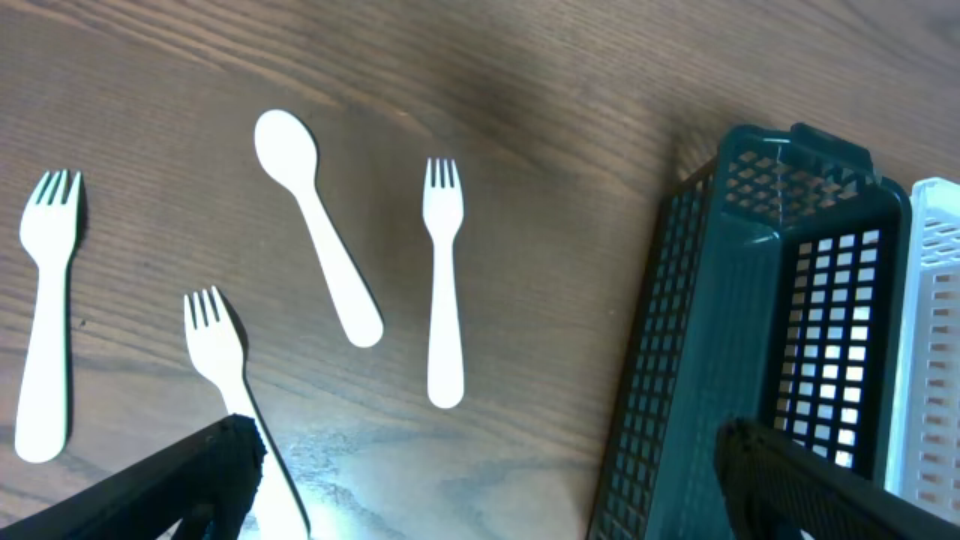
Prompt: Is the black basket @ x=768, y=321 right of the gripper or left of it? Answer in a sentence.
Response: With the gripper as reference, the black basket @ x=768, y=321 sits to the right.

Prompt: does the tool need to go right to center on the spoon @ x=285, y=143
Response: No.

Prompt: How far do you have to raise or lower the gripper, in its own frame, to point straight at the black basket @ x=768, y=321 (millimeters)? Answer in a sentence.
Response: The gripper's vertical error to the black basket @ x=768, y=321, expressed in its own frame, is 115 millimeters down.

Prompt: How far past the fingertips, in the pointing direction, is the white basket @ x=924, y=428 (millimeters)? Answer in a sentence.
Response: Looking down the gripper's axis, the fingertips are behind the white basket @ x=924, y=428 by 193 millimeters.

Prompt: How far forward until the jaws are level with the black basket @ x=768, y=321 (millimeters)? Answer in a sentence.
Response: To be level with the black basket @ x=768, y=321, the gripper must still advance 228 millimeters.

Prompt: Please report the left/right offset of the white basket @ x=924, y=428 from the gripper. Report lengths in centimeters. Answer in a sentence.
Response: The off-center distance of the white basket @ x=924, y=428 from the gripper centerline is 31.9 centimeters right.

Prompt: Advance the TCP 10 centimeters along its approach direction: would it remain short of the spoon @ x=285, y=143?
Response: Yes.

